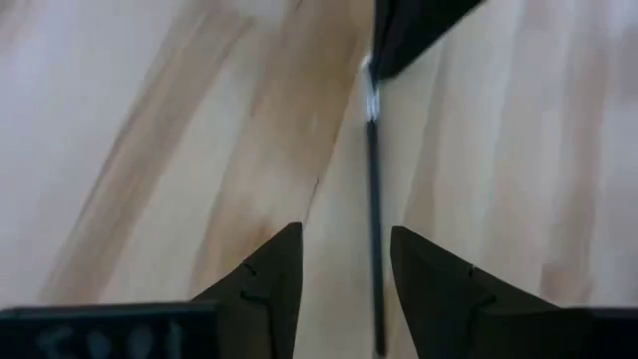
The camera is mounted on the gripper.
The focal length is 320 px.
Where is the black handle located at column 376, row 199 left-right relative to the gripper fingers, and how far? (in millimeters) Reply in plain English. Measured left/right from the fingertips, the black handle located at column 376, row 199 sits 15 mm to the right.
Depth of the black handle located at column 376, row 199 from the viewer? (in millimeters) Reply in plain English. The black handle located at column 376, row 199 lies at roughly 153 mm from the camera.
